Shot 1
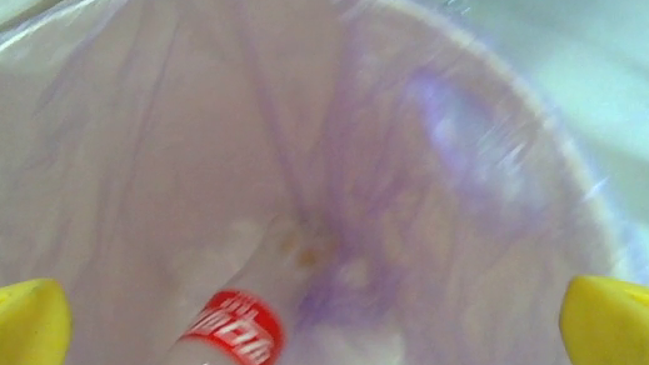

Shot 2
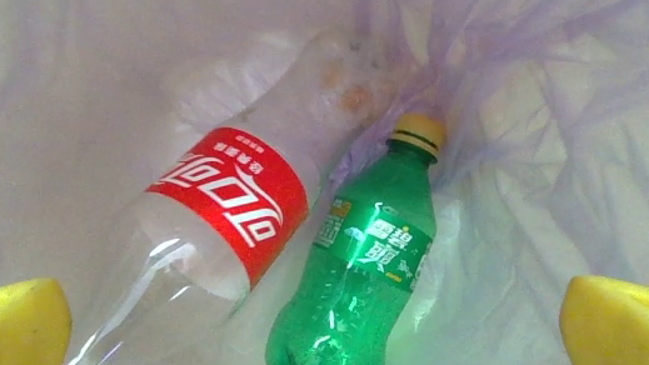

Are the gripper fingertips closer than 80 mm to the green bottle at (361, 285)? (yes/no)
No.

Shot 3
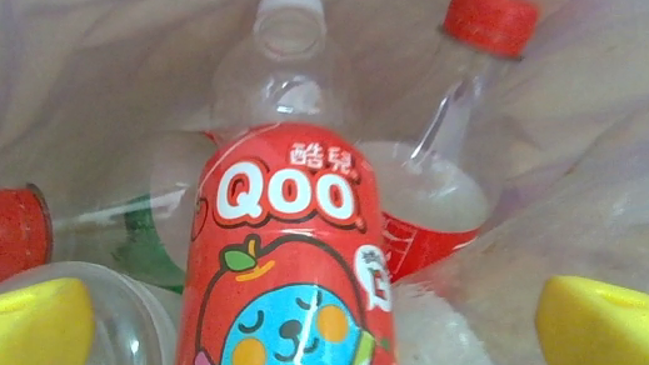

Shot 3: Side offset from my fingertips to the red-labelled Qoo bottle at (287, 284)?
6 mm to the left.

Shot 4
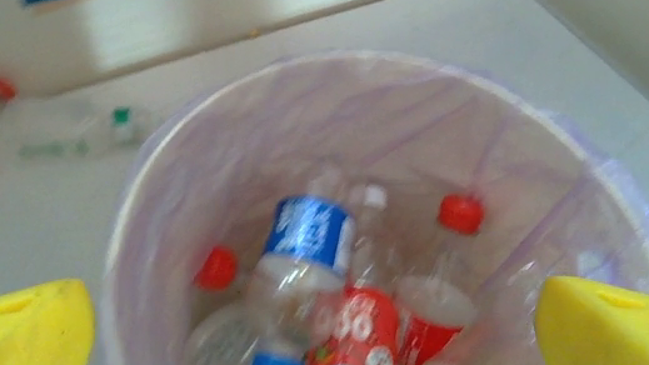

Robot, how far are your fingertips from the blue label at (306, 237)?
About 227 mm.

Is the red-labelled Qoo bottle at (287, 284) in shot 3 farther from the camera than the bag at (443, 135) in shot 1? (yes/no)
No.

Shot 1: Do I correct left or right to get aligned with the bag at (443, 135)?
Right.

